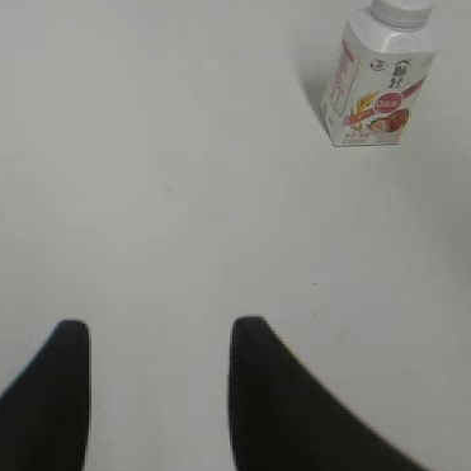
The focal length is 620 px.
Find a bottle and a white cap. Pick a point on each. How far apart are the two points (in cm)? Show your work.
Bottle: at (389, 50), depth ≈ 38.8 cm
White cap: at (403, 8), depth ≈ 38.2 cm
Offset in the image plane ≈ 2.5 cm
Depth offset = 38.8 − 38.2 = 0.6 cm
Total distance = √(offset in the image plane² + depth offset²) = √(2.5² + 0.6²) = 2.6 cm
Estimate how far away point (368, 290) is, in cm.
35.6
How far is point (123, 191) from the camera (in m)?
0.41
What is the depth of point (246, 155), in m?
0.43
